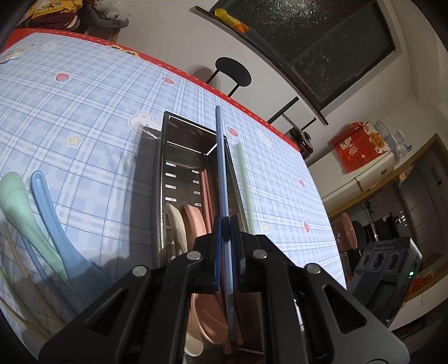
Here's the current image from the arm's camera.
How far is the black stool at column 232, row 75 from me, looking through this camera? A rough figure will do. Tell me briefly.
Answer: I'd estimate 88 centimeters.
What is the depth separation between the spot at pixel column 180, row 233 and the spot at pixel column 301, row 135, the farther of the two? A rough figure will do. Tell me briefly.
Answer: Around 107 centimeters, I think.
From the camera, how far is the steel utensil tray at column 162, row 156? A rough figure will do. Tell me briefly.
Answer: The depth is 15 centimeters.
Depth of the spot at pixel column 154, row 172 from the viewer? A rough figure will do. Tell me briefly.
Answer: Approximately 18 centimeters.
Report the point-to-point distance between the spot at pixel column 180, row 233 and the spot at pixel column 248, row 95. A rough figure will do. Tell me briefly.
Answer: Just about 129 centimeters.
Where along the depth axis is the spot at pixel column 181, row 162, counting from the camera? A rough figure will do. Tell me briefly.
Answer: Estimated at 22 centimeters.
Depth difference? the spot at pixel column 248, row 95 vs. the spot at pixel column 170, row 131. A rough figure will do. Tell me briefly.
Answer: The spot at pixel column 248, row 95 is 100 centimeters farther back.
